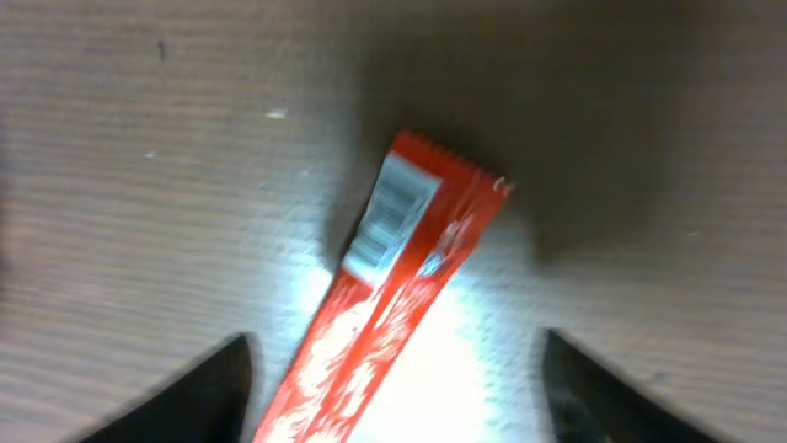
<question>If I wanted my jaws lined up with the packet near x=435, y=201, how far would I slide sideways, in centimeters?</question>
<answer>1.1 cm right</answer>
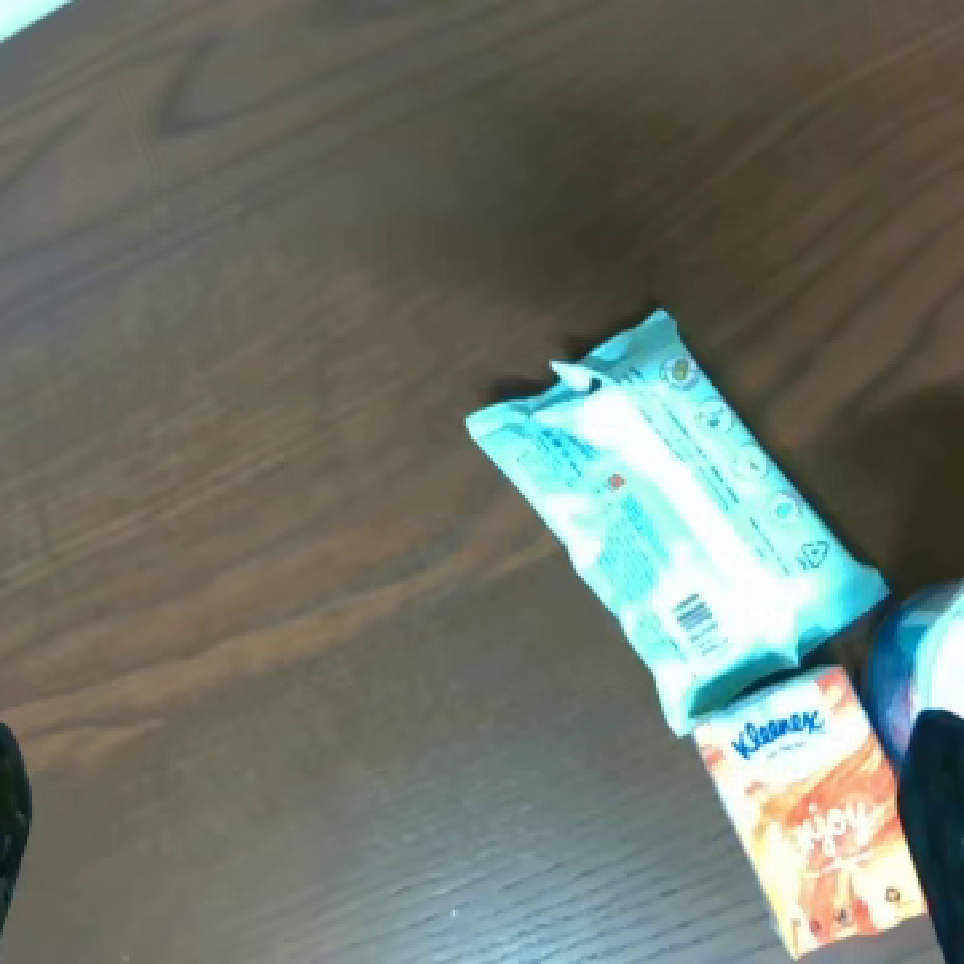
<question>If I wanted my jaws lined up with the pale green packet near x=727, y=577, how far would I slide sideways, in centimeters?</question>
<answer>9.3 cm right</answer>
